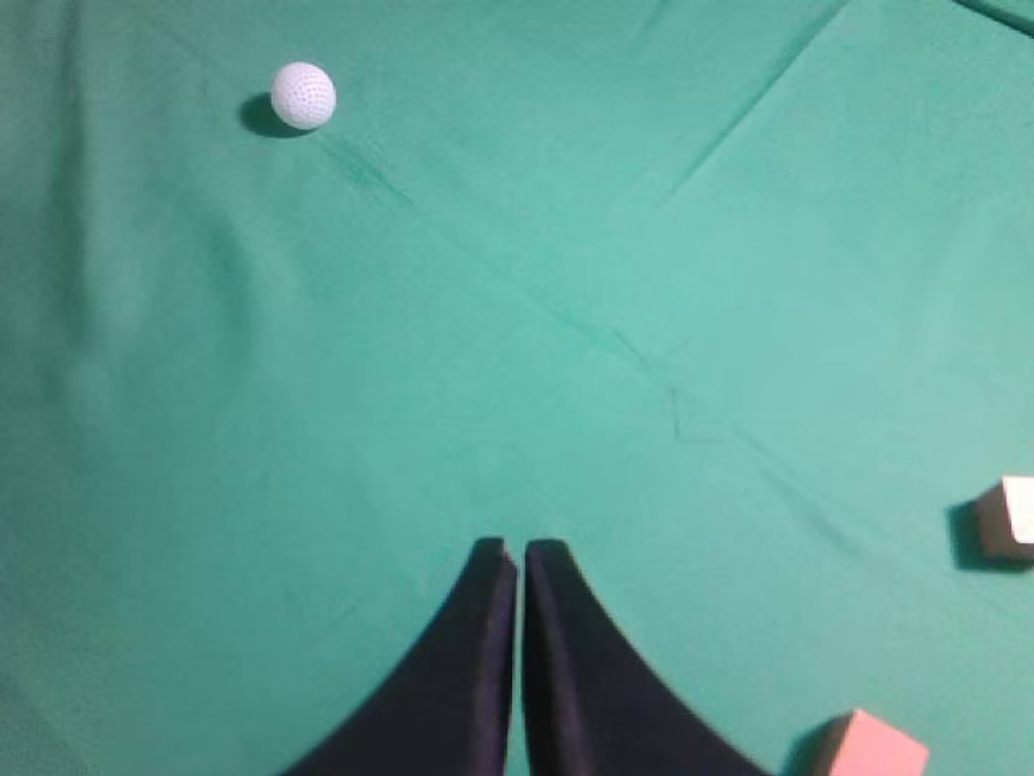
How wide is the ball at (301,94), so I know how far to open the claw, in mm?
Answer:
About 40mm.
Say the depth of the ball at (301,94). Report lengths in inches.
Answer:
Its depth is about 19.7in.
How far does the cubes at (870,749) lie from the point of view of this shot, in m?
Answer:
Estimated at 0.319m.
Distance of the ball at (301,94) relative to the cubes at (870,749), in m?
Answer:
Best guess: 0.462m.
